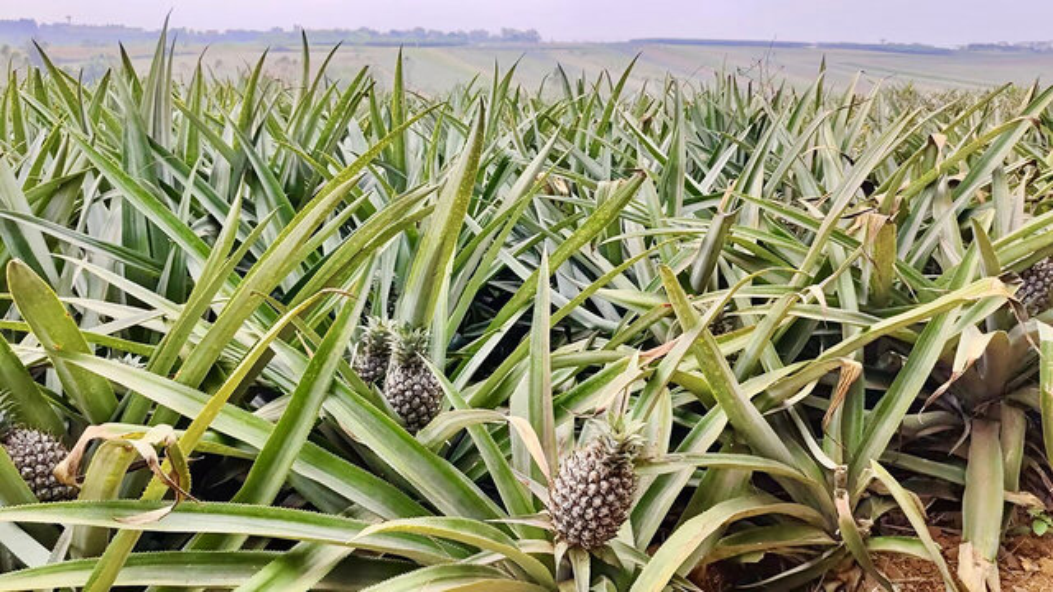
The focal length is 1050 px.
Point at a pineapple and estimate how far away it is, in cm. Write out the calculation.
Pixel: (596, 487)
Opposite edges: (570, 546), (622, 420)
Span in the image = sqrt((622 - 570)^2 + (546 - 420)^2) = 136 px
True span ≈ 19.0 cm
Depth = focal length * true span / span in the image = 1050 * 19.0 / 136 = 146.7 cm
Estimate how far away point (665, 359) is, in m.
1.68
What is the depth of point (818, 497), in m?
1.76
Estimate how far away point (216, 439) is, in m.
1.64
